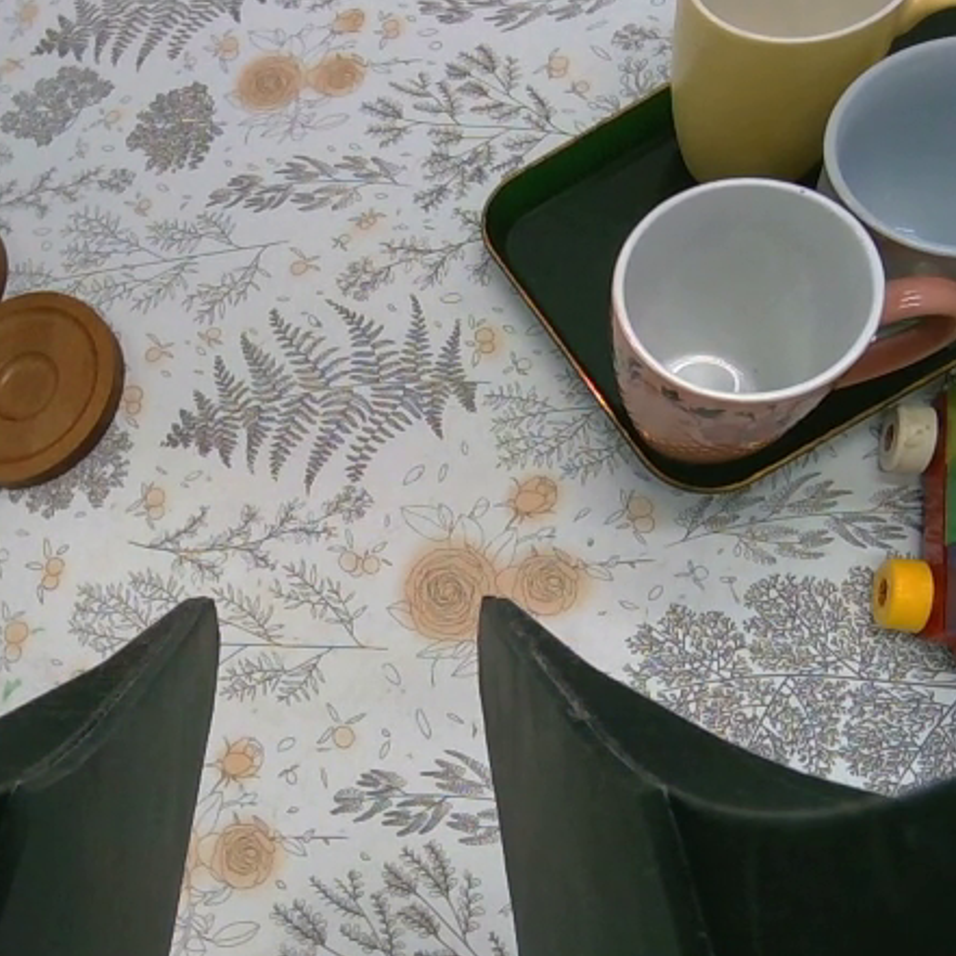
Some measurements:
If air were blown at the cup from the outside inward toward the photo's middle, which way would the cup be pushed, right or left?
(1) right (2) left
(2) left
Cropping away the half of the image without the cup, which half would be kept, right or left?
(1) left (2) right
(2) right
